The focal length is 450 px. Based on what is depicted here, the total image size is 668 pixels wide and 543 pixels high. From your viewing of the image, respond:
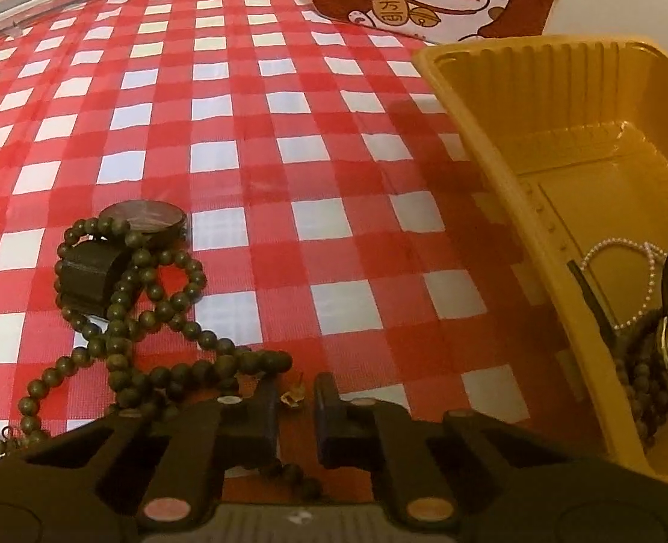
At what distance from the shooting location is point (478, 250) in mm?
225

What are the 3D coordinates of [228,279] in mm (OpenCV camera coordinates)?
(-46, 3, 195)

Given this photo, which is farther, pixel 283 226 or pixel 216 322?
pixel 283 226

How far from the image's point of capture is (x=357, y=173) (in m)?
0.25

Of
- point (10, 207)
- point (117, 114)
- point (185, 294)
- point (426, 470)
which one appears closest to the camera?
point (426, 470)

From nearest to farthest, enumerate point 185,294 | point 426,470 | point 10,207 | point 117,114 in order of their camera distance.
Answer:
1. point 426,470
2. point 185,294
3. point 10,207
4. point 117,114

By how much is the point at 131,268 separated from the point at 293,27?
0.30 metres

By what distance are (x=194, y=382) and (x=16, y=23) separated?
45.7 cm

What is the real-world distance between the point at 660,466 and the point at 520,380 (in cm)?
8.6

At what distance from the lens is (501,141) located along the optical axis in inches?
10.83

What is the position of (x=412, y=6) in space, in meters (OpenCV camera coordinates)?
(0.076, -0.243, 0.358)

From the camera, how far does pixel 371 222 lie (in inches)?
8.93

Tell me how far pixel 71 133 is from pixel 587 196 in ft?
1.07

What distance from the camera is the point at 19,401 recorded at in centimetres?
13.6

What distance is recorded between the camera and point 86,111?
259 mm

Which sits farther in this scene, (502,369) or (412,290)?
(412,290)

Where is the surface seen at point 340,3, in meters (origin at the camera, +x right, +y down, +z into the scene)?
(0.011, -0.253, 0.371)

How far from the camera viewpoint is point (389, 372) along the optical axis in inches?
6.95

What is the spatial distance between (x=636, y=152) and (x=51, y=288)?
15.03 inches

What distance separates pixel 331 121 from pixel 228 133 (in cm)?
6.6

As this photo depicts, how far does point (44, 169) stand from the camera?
0.725 feet

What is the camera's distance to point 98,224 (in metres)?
0.17

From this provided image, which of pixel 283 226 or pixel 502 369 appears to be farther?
pixel 283 226
